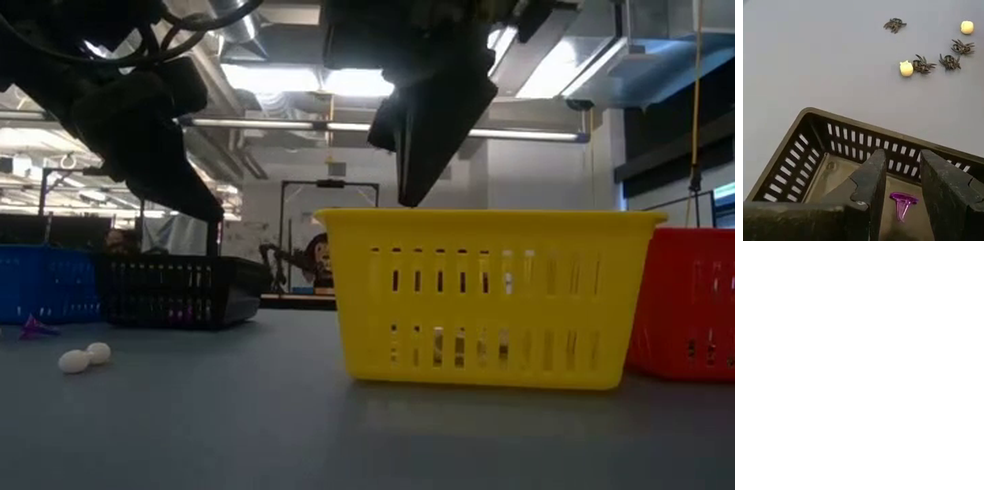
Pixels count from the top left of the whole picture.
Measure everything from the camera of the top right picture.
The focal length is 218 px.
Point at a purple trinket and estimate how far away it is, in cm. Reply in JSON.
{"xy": [902, 202], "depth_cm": 18.0}
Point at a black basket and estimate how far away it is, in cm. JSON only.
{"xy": [828, 150], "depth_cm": 19.9}
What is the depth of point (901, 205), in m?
0.180
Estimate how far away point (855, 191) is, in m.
0.064
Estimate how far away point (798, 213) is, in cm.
3.5
